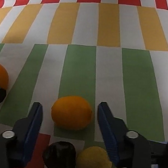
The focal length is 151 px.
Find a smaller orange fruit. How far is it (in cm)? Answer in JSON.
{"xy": [71, 112], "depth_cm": 11.7}
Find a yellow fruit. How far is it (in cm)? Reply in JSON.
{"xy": [94, 161], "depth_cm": 9.4}
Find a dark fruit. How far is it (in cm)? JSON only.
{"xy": [59, 157], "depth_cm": 9.9}
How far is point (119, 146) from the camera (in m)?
0.07
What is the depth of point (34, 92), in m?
0.16
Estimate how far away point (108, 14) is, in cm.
22.7
